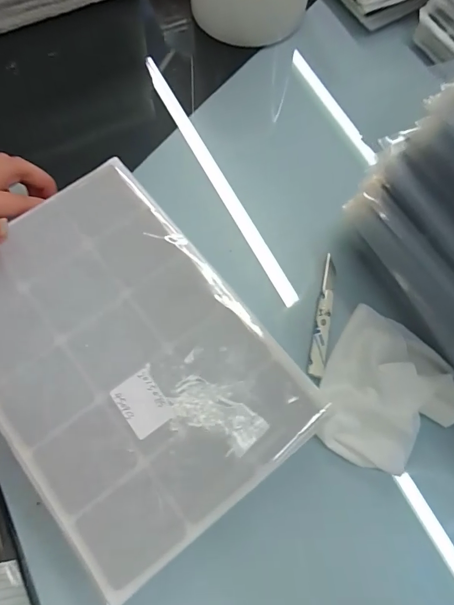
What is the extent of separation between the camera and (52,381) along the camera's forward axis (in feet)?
0.90

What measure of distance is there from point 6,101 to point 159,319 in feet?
1.25

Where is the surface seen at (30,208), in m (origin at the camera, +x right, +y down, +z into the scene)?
(-0.162, -0.077, 0.319)

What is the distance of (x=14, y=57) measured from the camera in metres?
0.44

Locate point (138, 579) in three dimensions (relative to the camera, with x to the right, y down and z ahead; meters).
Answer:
(-0.056, 0.172, 0.238)

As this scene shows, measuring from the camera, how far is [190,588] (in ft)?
1.31

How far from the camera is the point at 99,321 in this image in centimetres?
28.9

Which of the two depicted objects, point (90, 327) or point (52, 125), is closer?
point (90, 327)

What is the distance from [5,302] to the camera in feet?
0.96

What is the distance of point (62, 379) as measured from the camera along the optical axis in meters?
0.27

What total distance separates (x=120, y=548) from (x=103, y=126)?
0.54m

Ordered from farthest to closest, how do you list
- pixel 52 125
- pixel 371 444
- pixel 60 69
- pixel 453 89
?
pixel 52 125
pixel 60 69
pixel 371 444
pixel 453 89

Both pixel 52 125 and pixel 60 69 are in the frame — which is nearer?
pixel 60 69

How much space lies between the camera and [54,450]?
258mm

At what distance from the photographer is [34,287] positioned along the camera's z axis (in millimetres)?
295

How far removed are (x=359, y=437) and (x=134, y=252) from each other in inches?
8.86

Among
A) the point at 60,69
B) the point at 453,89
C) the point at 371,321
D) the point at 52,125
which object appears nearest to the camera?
the point at 453,89

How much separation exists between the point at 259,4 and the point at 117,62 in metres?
0.23

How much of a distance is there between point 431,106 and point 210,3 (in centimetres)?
47.9

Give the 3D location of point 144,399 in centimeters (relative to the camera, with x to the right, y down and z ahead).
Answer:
(-5.9, 6.9, 27.4)

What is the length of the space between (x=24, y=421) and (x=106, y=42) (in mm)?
454

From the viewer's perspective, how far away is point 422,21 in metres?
0.43

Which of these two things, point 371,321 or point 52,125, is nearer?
point 371,321
